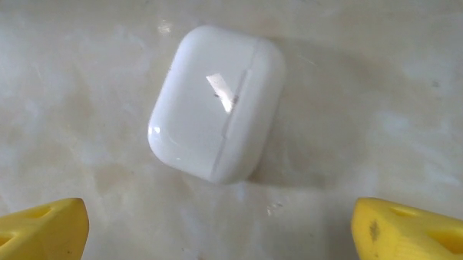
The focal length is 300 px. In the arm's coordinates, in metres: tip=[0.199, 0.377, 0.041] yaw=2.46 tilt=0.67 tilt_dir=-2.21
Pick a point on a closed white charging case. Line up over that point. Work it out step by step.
Closed white charging case: pixel (216, 103)
Going straight down, the gripper lands at: (222, 202)
Error right in the image ≈ -0.001 m
Error up in the image ≈ 0.036 m
Image right, in the arm's axes = (cos(yaw), sin(yaw)) = (cos(2.46), sin(2.46)) = (-0.777, 0.630)
Image up, in the arm's axes = (-sin(yaw), cos(yaw)) = (-0.630, -0.777)
Move = error right * image right + error up * image up = -0.001 * (-0.777, 0.630) + 0.036 * (-0.630, -0.777) = (-0.022, -0.029) m
New position = tip + move = (0.199, 0.377) + (-0.022, -0.029) = (0.177, 0.348) m
Distance to move = sqrt((-0.022)^2 + (-0.029)^2) = 0.036 m
Already lined up (within 0.02 m)? 0.036 >= 0.02, so no
